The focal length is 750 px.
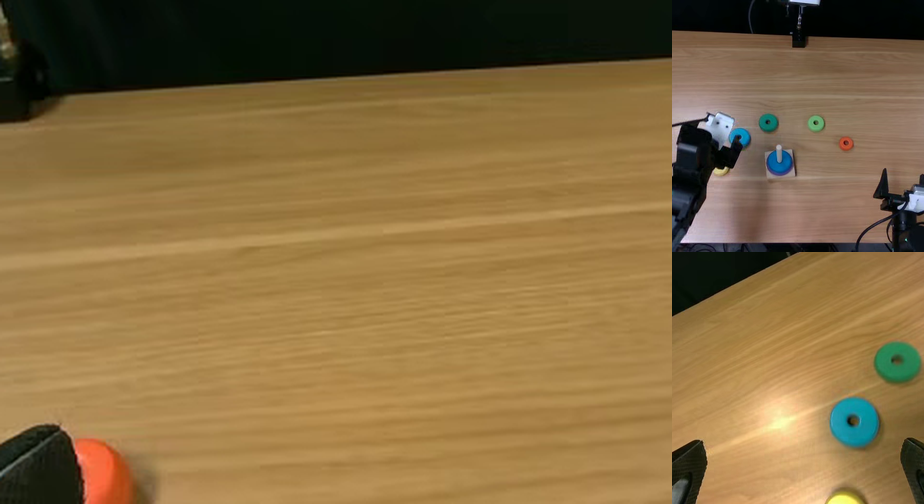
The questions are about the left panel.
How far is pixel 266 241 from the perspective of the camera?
42.1cm

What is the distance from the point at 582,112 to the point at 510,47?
0.673 feet

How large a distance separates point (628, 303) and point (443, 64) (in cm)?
42.4

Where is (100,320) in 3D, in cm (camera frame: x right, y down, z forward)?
(-11.1, 3.2, 37.7)

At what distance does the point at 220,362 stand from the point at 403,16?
1.487 feet

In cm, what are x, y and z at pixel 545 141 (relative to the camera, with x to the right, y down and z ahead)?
(14.3, -7.5, 49.3)

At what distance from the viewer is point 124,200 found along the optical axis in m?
0.470

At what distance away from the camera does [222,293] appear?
15.19 inches

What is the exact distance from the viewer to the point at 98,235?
44.1 cm

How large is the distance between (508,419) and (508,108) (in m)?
0.304

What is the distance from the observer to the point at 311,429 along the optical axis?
0.307m

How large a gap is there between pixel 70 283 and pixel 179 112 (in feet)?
0.684

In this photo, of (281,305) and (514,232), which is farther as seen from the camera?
(514,232)

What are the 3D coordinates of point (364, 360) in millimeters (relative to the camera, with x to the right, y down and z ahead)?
(14, 48, 337)

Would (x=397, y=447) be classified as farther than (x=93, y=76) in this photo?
No

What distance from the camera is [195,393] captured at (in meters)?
0.331

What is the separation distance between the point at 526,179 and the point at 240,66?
36.2cm

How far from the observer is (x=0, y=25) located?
23.25 inches

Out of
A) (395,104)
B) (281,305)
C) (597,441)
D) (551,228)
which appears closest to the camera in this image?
(597,441)

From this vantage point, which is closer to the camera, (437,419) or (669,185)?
(437,419)

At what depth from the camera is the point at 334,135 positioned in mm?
524

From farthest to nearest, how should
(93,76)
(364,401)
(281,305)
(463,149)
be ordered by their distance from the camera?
(93,76), (463,149), (281,305), (364,401)

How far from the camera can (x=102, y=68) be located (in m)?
0.720
